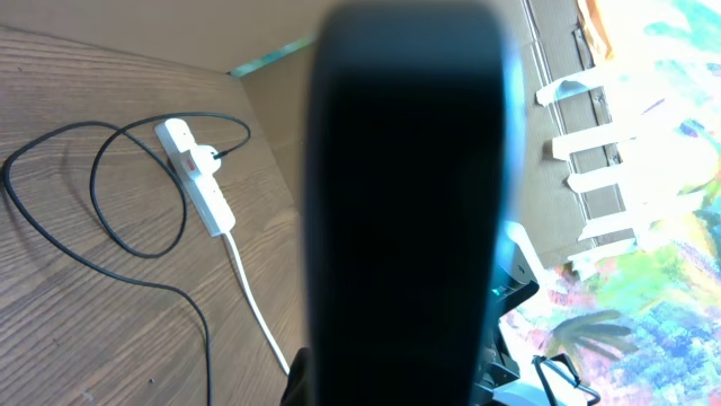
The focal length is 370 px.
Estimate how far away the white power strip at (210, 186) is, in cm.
62.0
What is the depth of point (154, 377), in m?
0.430
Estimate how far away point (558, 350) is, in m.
1.099
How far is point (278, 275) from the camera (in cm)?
81.2
